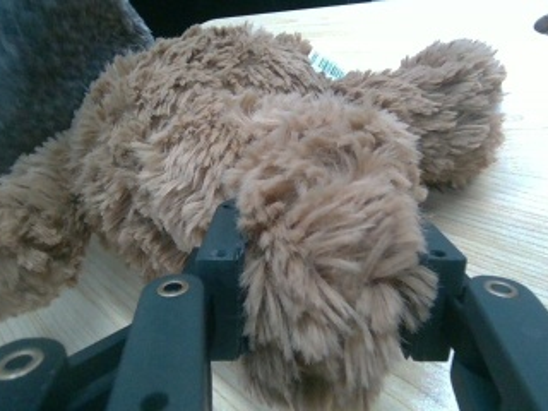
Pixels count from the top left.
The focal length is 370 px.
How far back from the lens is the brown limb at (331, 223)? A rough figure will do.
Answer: 8 cm or so.
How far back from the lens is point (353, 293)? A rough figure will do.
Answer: 7 cm or so.
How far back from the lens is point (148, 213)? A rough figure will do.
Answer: 12 cm or so.
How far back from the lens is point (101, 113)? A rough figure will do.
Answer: 15 cm or so.
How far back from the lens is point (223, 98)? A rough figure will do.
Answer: 13 cm or so.
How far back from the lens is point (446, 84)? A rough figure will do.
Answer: 18 cm or so.
